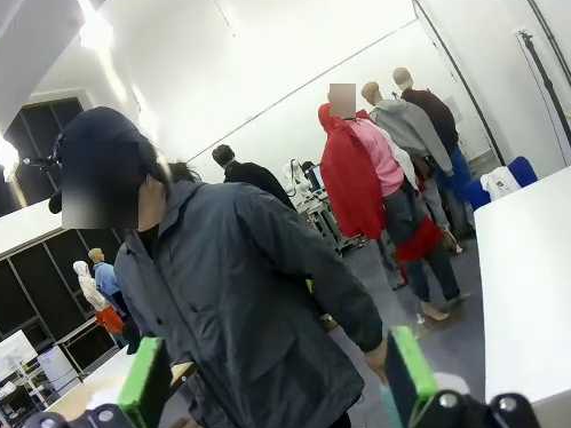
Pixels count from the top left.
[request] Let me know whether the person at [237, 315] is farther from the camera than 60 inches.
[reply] no
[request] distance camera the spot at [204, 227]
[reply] Roughly 789 millimeters.
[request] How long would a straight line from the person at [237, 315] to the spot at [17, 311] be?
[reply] It's about 6384 millimeters.
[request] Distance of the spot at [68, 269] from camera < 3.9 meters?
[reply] no
